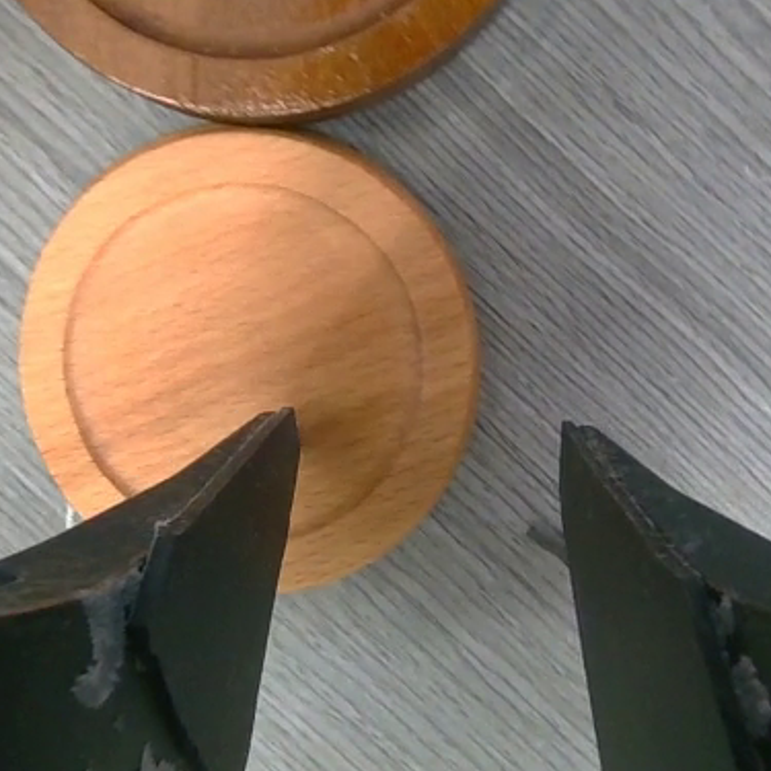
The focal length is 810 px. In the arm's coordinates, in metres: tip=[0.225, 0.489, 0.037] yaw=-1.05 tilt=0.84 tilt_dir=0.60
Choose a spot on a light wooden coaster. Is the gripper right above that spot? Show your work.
Light wooden coaster: pixel (241, 274)
Going straight down, the gripper lands at: (425, 441)
Gap right in the image: about -0.035 m
Gap up in the image: about 0.031 m
Image right, in the arm's axes = (cos(yaw), sin(yaw)) = (cos(-1.05), sin(-1.05)) = (0.498, -0.867)
Image up, in the arm's axes = (-sin(yaw), cos(yaw)) = (0.867, 0.498)
Move = gap right * image right + gap up * image up = -0.035 * (0.498, -0.867) + 0.031 * (0.867, 0.498) = (0.009, 0.046) m
Target = tip + move = (0.225, 0.489) + (0.009, 0.046) = (0.234, 0.535) m
Length of the move = sqrt(0.009^2 + 0.046^2) = 0.047 m
Lined up (within 0.02 m)? 0.047 >= 0.02, so no
